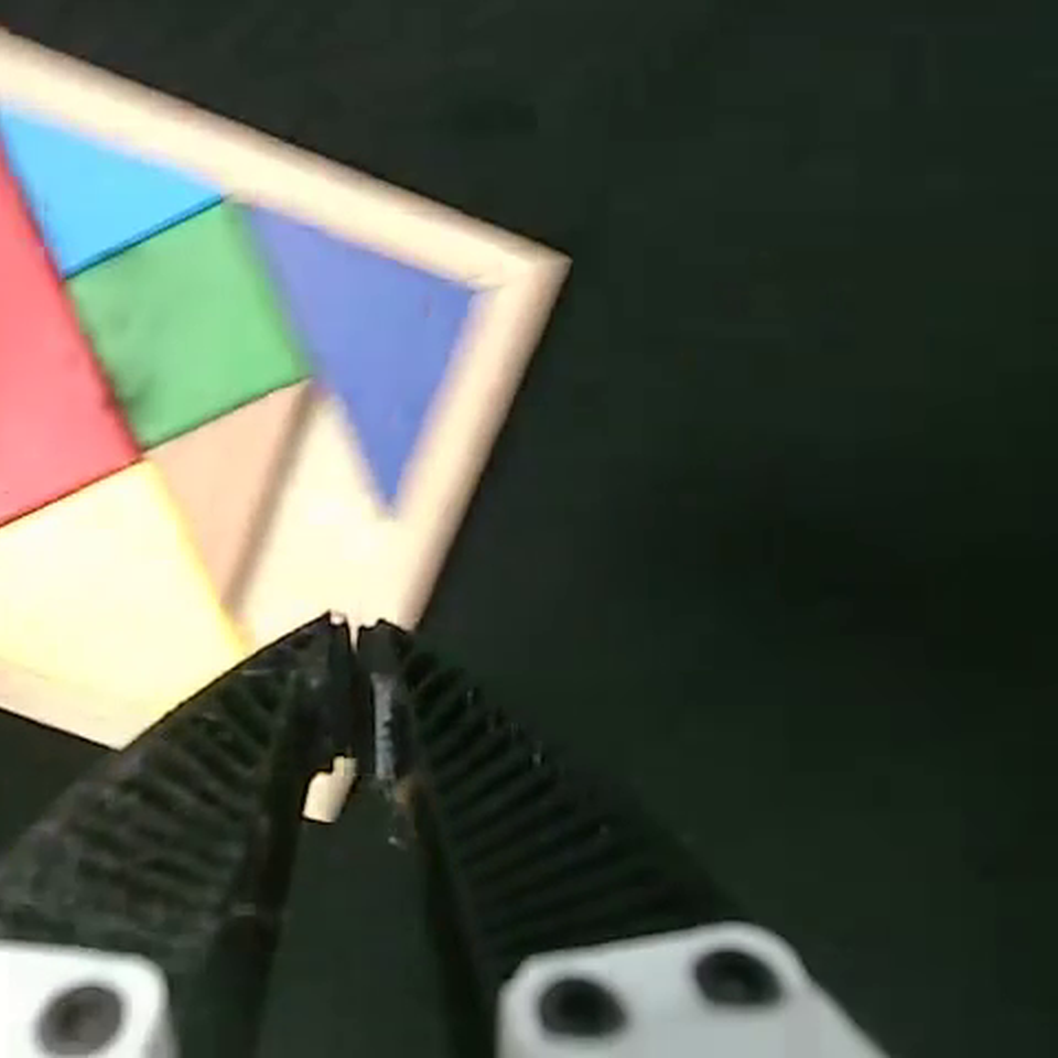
<question>At a 2.1 centimetres opening, is the green square narrow enough for the gripper fingers? Write 1 for yes and 0 for no.</question>
<answer>0</answer>
<question>Which way, left or right, should the red triangle @ [3, 419] be dragged across the image to reach the green square?</question>
<answer>right</answer>
<question>Which way, right or left, should the yellow triangle @ [87, 594] be shifted to be centred horizontally in the image?</question>
<answer>right</answer>
<question>Image-space vertical direction needed to move the green square onto the yellow triangle @ [87, 594]: up or down?</question>
<answer>down</answer>
<question>The red triangle @ [3, 419] is the goal: which vertical direction on screen gets the yellow triangle @ [87, 594] there?</question>
<answer>up</answer>
<question>The light blue triangle @ [95, 197] doesn't move. Which direction in the frame, up or down, does the red triangle @ [3, 419] have to travel to reach it?</question>
<answer>up</answer>
<question>To be centred horizontally in the shot, must the light blue triangle @ [95, 197] move to the right or to the left?</question>
<answer>right</answer>
